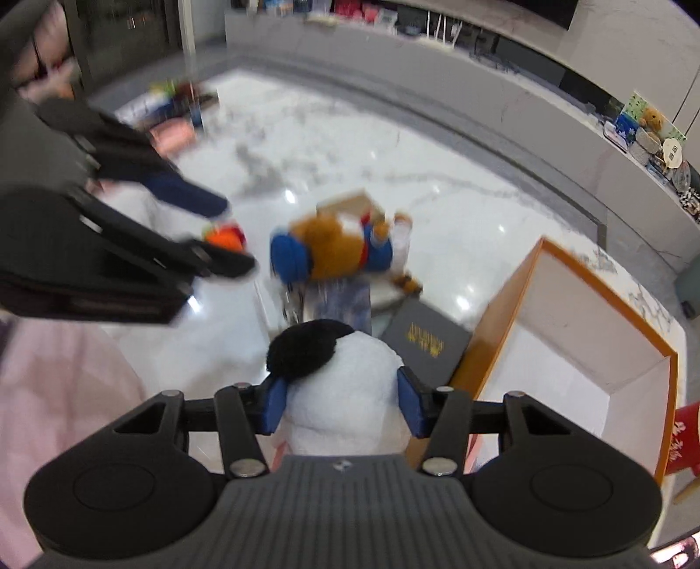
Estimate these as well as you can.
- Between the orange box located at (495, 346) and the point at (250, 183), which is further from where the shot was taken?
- The point at (250, 183)
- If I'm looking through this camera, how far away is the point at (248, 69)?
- 155.1 centimetres
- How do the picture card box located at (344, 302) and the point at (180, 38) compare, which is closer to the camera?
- The picture card box located at (344, 302)
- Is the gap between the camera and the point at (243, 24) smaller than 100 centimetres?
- No
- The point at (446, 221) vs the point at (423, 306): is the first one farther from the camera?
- Yes
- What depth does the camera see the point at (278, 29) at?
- 155.6 centimetres
